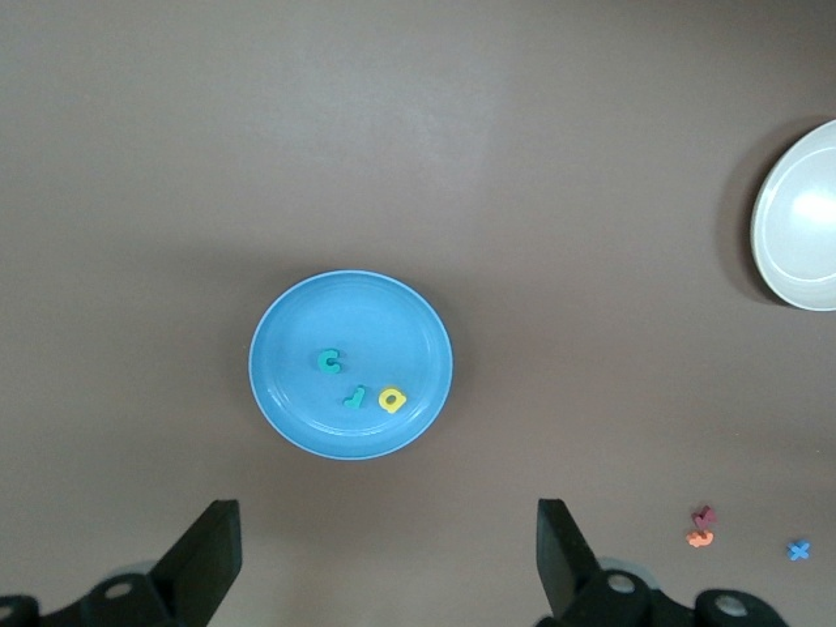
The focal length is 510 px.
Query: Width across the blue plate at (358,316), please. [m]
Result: It measures about 0.198 meters.
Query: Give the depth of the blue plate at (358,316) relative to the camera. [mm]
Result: It's 506 millimeters away.
